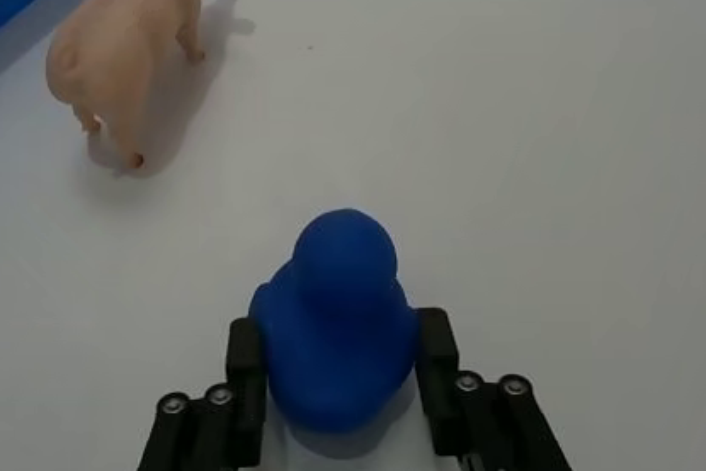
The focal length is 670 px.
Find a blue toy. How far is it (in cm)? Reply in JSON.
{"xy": [332, 313], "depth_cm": 14.9}
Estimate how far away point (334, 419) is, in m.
0.154
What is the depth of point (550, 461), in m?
0.128
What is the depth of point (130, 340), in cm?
18.6
